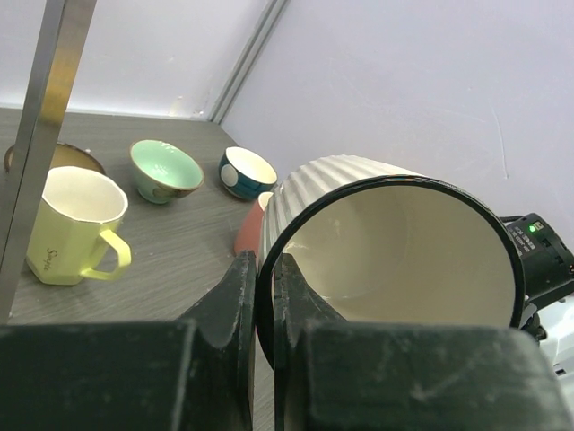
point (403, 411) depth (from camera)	0.030 m
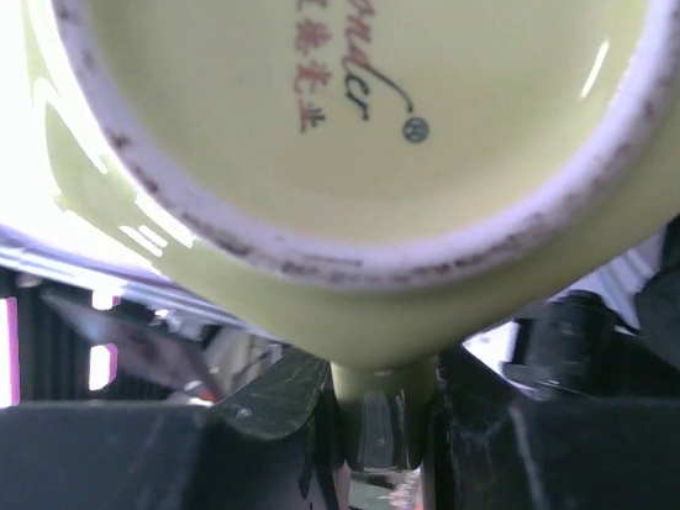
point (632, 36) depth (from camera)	0.060 m
